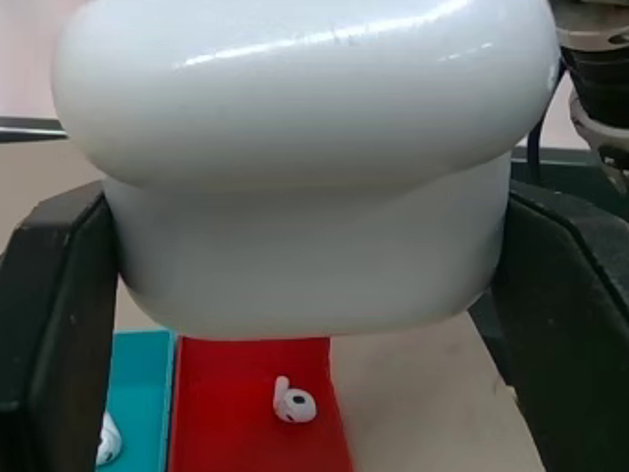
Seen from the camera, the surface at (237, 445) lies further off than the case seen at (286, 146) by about 24.8 centimeters.
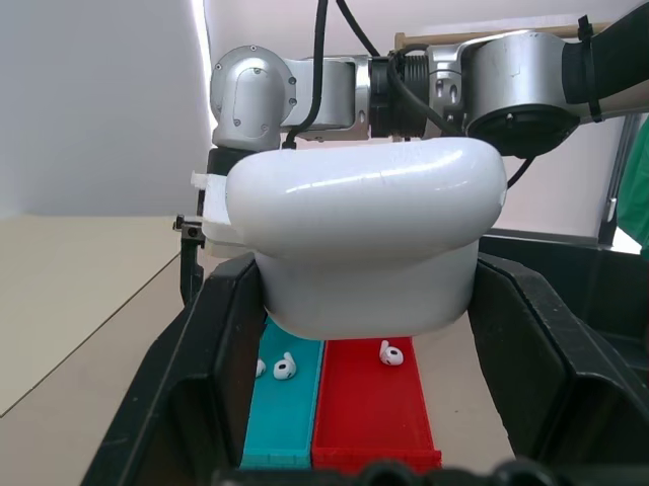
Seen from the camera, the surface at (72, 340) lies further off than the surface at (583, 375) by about 32.0 centimeters.
